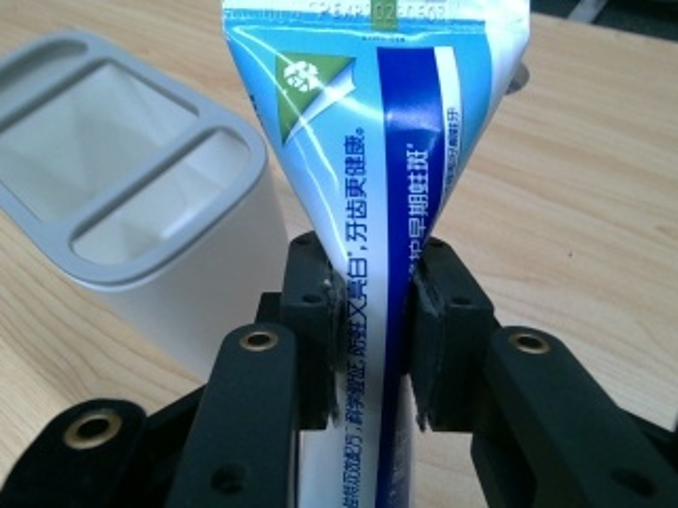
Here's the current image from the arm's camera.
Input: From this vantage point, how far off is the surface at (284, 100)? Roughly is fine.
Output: 8 cm
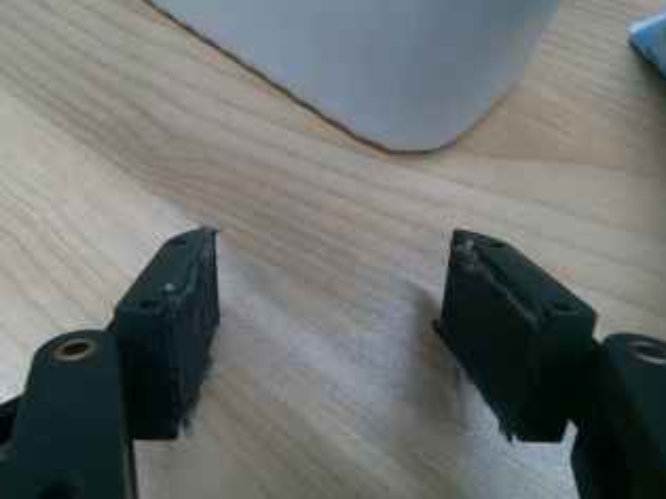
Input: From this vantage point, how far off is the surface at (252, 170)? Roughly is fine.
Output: 13 cm
